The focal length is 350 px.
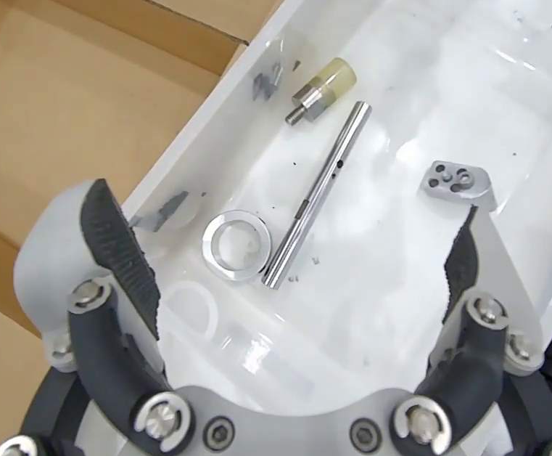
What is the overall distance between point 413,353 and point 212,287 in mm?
145

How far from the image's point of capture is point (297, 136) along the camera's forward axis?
0.842 feet

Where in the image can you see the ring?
(212, 244)

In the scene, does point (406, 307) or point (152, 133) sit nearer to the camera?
point (406, 307)

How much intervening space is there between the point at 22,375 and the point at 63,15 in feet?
0.975

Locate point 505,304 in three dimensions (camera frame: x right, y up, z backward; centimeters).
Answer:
(5.9, -2.0, -8.7)

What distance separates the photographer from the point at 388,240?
24.5 centimetres

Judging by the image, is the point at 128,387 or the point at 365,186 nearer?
the point at 128,387

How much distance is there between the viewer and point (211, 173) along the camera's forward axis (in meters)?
0.218

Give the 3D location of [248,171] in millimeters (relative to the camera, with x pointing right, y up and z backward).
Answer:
(-20, 41, -255)

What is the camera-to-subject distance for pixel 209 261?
24.5 centimetres

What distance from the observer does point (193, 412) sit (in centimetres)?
6.5

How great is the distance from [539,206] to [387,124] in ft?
0.402

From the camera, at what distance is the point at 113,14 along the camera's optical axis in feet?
0.862

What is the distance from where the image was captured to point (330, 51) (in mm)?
252

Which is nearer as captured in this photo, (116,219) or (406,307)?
(116,219)

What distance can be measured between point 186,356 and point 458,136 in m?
0.253

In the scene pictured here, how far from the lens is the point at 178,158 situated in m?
0.174
